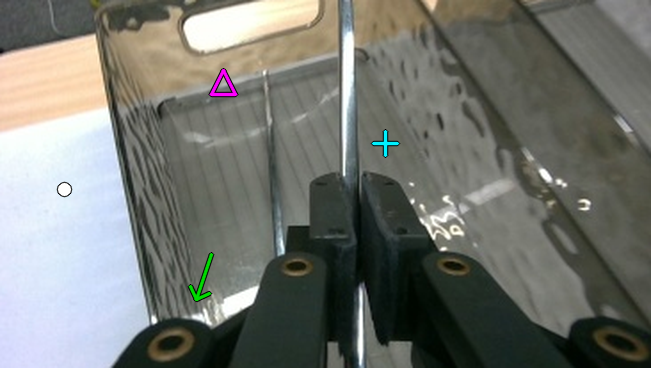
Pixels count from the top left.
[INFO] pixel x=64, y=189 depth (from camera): 8.6 inches.
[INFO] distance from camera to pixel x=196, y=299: 7.4 inches.
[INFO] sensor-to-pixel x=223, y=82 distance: 10.0 inches.
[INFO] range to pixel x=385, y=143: 9.5 inches.
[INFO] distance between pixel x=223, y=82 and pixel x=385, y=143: 4.5 inches.
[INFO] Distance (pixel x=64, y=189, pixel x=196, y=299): 4.2 inches.
